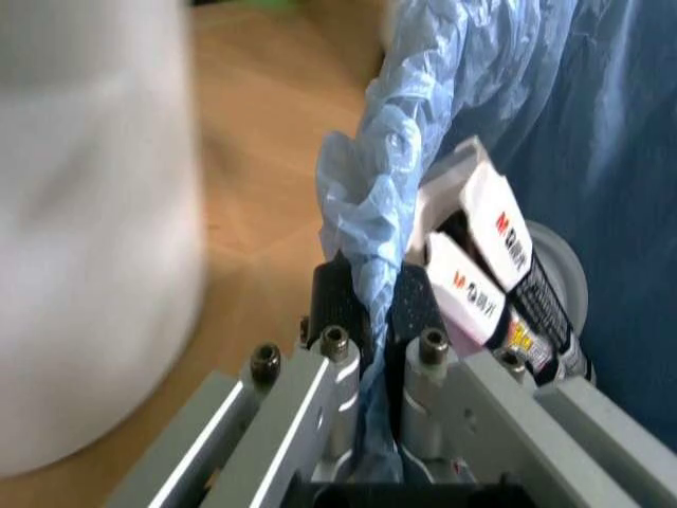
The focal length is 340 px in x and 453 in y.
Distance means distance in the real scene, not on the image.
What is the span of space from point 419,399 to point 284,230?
448 mm

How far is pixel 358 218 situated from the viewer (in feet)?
0.346

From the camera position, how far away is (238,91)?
0.618 m

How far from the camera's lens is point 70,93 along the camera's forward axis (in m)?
0.159

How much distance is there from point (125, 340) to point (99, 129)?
0.543 feet

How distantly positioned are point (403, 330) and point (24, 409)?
312 millimetres

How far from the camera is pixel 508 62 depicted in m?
0.158

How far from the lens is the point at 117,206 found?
217mm

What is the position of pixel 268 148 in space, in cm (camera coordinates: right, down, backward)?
(-11.5, -13.5, -57.8)

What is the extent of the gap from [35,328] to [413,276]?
0.240 m

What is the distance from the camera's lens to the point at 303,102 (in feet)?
2.109

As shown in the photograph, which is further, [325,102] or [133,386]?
[325,102]

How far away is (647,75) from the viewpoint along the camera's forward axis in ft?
0.528

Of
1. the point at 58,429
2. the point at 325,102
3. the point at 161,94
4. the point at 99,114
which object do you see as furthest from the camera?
the point at 325,102

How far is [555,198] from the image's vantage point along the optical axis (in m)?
0.210

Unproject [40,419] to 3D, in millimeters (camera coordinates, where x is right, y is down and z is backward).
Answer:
(-244, 101, -280)

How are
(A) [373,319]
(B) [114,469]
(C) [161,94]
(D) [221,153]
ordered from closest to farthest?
(A) [373,319] < (C) [161,94] < (B) [114,469] < (D) [221,153]

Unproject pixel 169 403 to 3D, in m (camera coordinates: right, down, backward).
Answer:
(-0.191, 0.128, -0.392)

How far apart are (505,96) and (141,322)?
0.307m

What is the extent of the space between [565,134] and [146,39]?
0.237m

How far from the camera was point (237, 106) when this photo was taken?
0.602m

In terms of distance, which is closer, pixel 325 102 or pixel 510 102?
pixel 510 102

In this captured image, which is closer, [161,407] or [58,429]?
[58,429]
